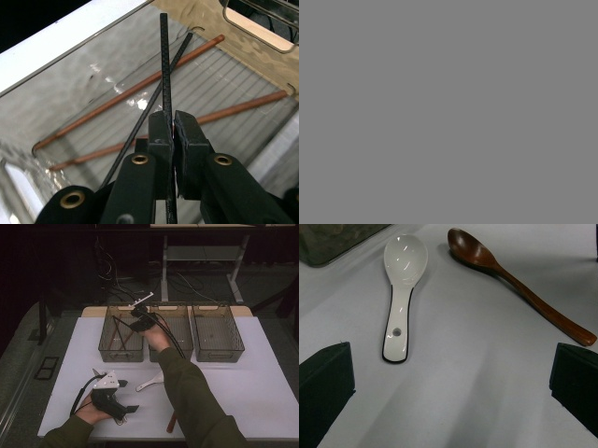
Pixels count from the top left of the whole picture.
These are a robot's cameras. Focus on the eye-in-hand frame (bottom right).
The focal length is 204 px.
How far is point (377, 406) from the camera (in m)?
0.120
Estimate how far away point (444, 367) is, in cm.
14.3
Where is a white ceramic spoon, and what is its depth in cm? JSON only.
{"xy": [396, 303], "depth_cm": 15.5}
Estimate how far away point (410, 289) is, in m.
0.169
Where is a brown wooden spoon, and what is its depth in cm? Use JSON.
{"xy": [516, 280], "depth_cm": 20.1}
